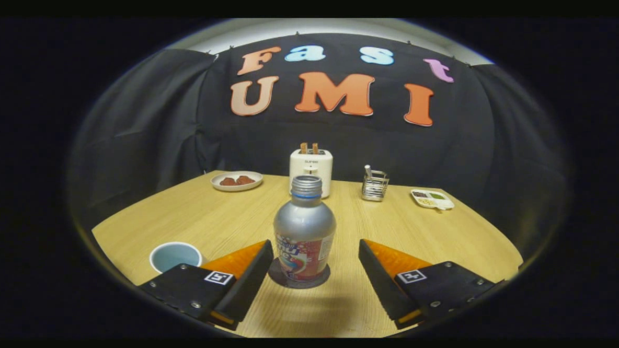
**Who's farther from the camera here, the wooden table near 369,225 or point 446,157?
(1) the wooden table near 369,225
(2) point 446,157**
2

**Is the dark round coaster near 324,278 farther from the camera than the silver bottle near 304,232?
(1) Yes
(2) No**
1

**Estimate how far from the lens the small divided dish near 432,198 is.
(1) 19.8 in
(2) 104.3 in
(3) 34.5 in
(4) 60.0 in**
1

